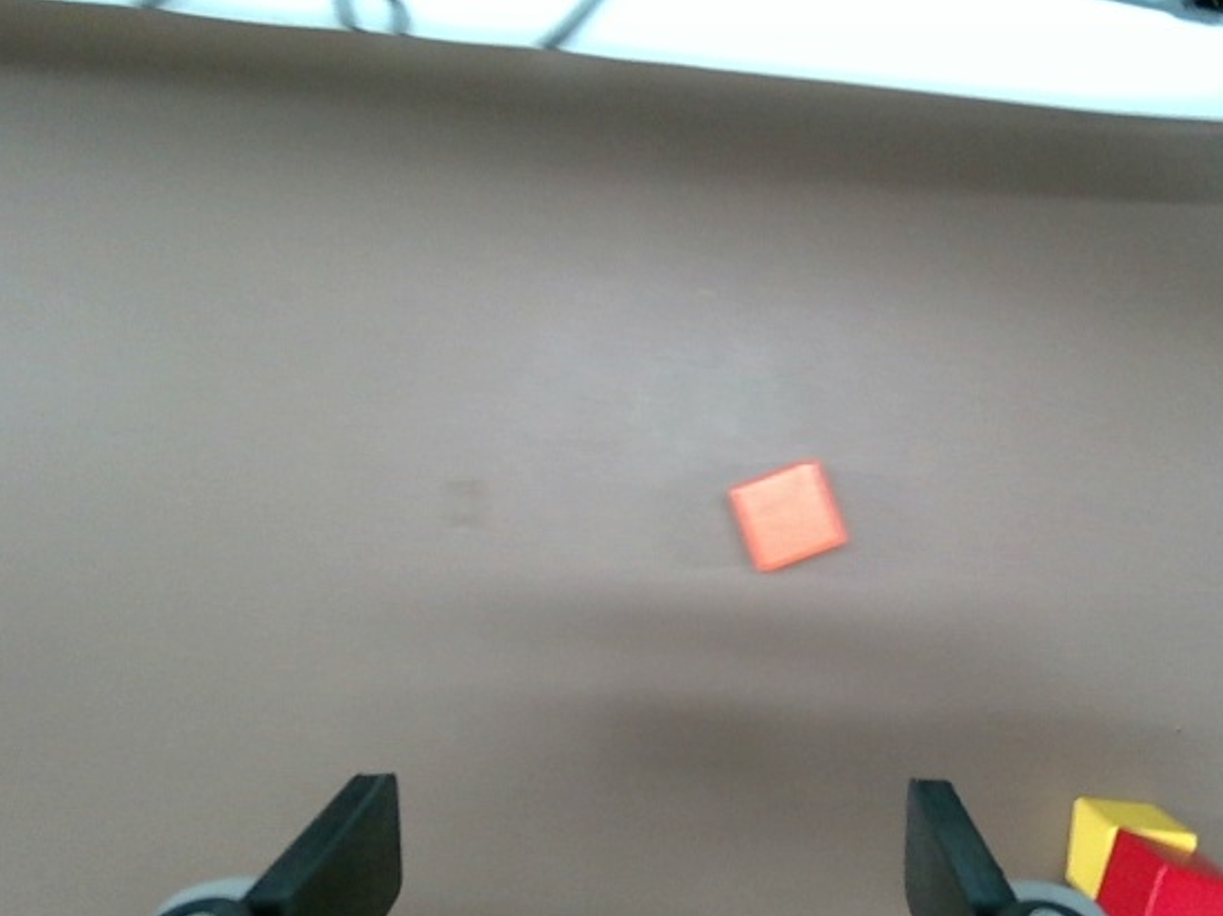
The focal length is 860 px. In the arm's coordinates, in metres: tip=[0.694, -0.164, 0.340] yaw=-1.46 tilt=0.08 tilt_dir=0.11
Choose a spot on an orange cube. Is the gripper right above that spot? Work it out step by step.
Orange cube: at (788, 519)
Going straight down, the gripper lands at: (694, 570)
Offset right in the picture ~ 0.053 m
Offset up in the picture ~ 0.032 m
Picture right, in the arm's axes = (cos(yaw), sin(yaw)) = (cos(-1.46), sin(-1.46)) = (0.111, -0.994)
Picture up, in the arm's axes = (-sin(yaw), cos(yaw)) = (0.994, 0.111)
Move = offset right * picture right + offset up * picture up = 0.053 * (0.111, -0.994) + 0.032 * (0.994, 0.111) = (0.038, -0.049) m
Target = tip + move = (0.694, -0.164) + (0.038, -0.049) = (0.732, -0.213) m
Distance to move = sqrt(0.038**2 + (-0.049)**2) = 0.062 m
Lined up (within 0.02 m)? 0.062 >= 0.02, so no
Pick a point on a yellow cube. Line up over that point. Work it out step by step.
Yellow cube: at (1099, 819)
Going straight down, the gripper lands at: (694, 570)
Offset right in the picture ~ 0.230 m
Offset up in the picture ~ -0.145 m
Picture right, in the arm's axes = (cos(yaw), sin(yaw)) = (cos(-1.46), sin(-1.46)) = (0.111, -0.994)
Picture up, in the arm's axes = (-sin(yaw), cos(yaw)) = (0.994, 0.111)
Move = offset right * picture right + offset up * picture up = 0.230 * (0.111, -0.994) + (-0.145) * (0.994, 0.111) = (-0.119, -0.245) m
Target = tip + move = (0.694, -0.164) + (-0.119, -0.245) = (0.575, -0.409) m
Distance to move = sqrt((-0.119)**2 + (-0.245)**2) = 0.272 m
Lined up to begin with (within 0.02 m)? 0.272 >= 0.02, so no
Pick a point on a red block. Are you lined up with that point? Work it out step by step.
Red block: at (1164, 897)
Going straight down, the gripper lands at: (694, 570)
Offset right in the picture ~ 0.229 m
Offset up in the picture ~ -0.154 m
Picture right, in the arm's axes = (cos(yaw), sin(yaw)) = (cos(-1.46), sin(-1.46)) = (0.111, -0.994)
Picture up, in the arm's axes = (-sin(yaw), cos(yaw)) = (0.994, 0.111)
Move = offset right * picture right + offset up * picture up = 0.229 * (0.111, -0.994) + (-0.154) * (0.994, 0.111) = (-0.128, -0.245) m
Target = tip + move = (0.694, -0.164) + (-0.128, -0.245) = (0.566, -0.409) m
Distance to move = sqrt((-0.128)**2 + (-0.245)**2) = 0.276 m
Lined up (within 0.02 m)? 0.276 >= 0.02, so no
